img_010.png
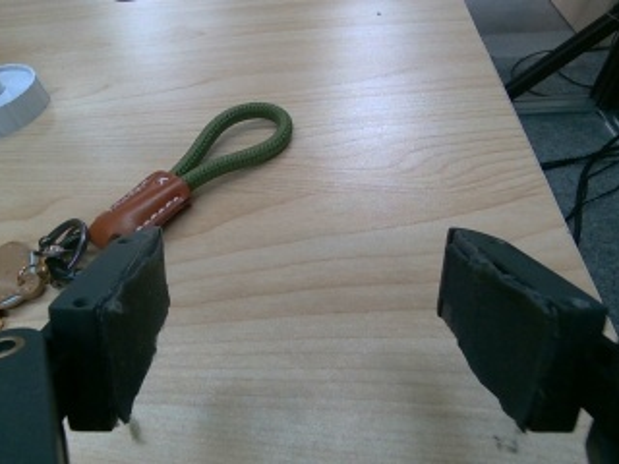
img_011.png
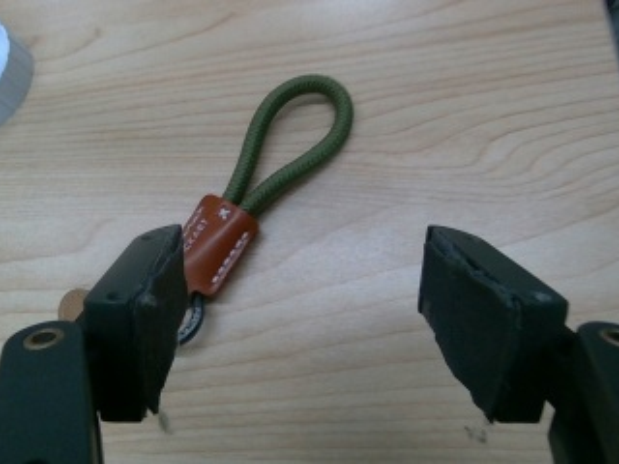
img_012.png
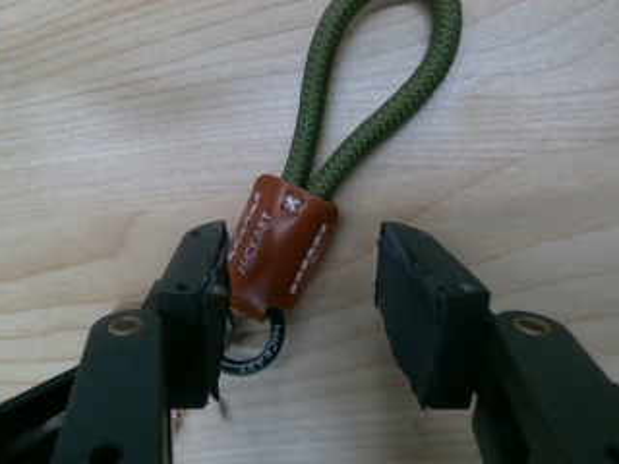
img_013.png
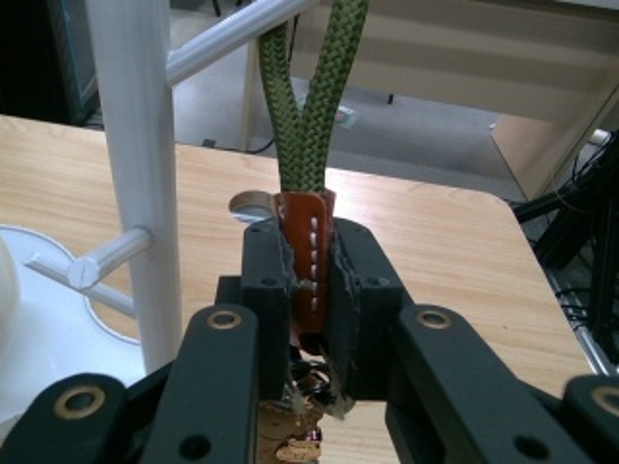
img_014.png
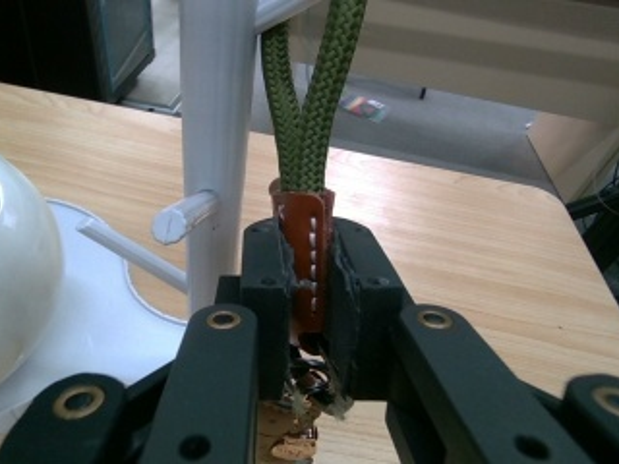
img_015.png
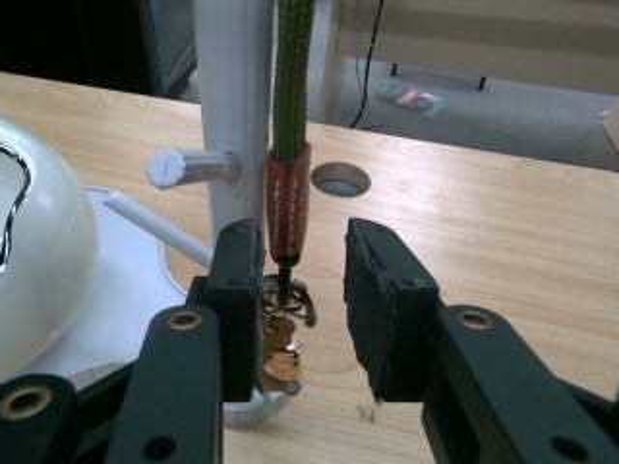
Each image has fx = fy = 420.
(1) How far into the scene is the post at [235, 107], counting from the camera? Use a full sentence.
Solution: The range from the camera to the post at [235, 107] is 110 millimetres.
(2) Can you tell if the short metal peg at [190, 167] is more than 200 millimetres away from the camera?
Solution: No
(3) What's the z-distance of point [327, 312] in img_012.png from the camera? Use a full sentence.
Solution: The distance from the camera to point [327, 312] in img_012.png is 125 millimetres.
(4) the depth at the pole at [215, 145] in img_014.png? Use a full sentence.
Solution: The pole at [215, 145] in img_014.png appears at a camera distance of 118 millimetres.
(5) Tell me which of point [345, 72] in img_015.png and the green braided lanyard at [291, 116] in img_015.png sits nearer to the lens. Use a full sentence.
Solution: Of point [345, 72] in img_015.png and the green braided lanyard at [291, 116] in img_015.png, the shallower in depth is the green braided lanyard at [291, 116] in img_015.png.
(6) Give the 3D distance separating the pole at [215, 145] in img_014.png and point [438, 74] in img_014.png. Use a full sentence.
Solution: Measured in 3D, the distance from the pole at [215, 145] in img_014.png to point [438, 74] in img_014.png is 1485 millimetres.
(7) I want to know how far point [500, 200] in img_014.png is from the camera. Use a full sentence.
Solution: Relative to the camera, point [500, 200] in img_014.png sits at a depth of 412 millimetres.
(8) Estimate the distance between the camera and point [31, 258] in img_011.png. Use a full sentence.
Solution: Point [31, 258] in img_011.png appears at a camera distance of 161 millimetres.
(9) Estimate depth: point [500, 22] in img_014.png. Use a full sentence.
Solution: By my estimate, point [500, 22] in img_014.png is 1321 millimetres from the camera.
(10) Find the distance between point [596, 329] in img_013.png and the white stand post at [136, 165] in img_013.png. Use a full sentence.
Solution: The distance separating point [596, 329] in img_013.png and the white stand post at [136, 165] in img_013.png is roughly 1404 millimetres.
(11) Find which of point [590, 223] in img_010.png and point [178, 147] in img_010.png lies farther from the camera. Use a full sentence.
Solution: Depth comparison of point [590, 223] in img_010.png and point [178, 147] in img_010.png: the farther is point [590, 223] in img_010.png.
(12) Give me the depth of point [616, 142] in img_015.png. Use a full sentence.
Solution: The image puts point [616, 142] in img_015.png at a depth of 1793 millimetres.
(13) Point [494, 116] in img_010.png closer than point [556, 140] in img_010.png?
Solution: Yes
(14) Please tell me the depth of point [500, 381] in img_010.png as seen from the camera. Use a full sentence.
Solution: By my estimate, point [500, 381] in img_010.png is 79 millimetres from the camera.
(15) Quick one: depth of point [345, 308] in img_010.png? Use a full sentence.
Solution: The z-distance from the camera to point [345, 308] in img_010.png is 134 millimetres.
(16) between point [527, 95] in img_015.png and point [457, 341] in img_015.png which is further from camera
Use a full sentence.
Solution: As for point [527, 95] in img_015.png and point [457, 341] in img_015.png, the farther away is point [527, 95] in img_015.png.
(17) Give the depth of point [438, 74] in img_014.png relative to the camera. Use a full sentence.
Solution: The distance from the camera to point [438, 74] in img_014.png comes out to 1441 millimetres.
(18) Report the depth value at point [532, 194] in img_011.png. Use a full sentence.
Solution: From where the picture was taken, point [532, 194] in img_011.png is about 155 millimetres away.
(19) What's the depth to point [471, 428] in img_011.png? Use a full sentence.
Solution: Point [471, 428] in img_011.png is at a depth of 136 millimetres.
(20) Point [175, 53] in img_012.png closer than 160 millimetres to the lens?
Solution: Yes
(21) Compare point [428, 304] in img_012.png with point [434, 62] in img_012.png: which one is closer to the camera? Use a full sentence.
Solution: For point [428, 304] in img_012.png versus point [434, 62] in img_012.png, closer to the camera is point [428, 304] in img_012.png.
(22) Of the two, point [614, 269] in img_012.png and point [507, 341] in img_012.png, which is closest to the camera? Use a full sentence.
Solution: Depth-wise, of point [614, 269] in img_012.png and point [507, 341] in img_012.png, the nearer is point [507, 341] in img_012.png.
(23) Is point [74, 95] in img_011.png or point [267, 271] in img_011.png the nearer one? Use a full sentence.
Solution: Of point [74, 95] in img_011.png and point [267, 271] in img_011.png, the shallower in depth is point [267, 271] in img_011.png.
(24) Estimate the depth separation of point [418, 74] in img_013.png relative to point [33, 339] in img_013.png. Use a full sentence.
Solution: With point [33, 339] in img_013.png set to zero depth, point [418, 74] in img_013.png sits at 1226 millimetres.
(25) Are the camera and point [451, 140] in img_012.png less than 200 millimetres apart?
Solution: Yes
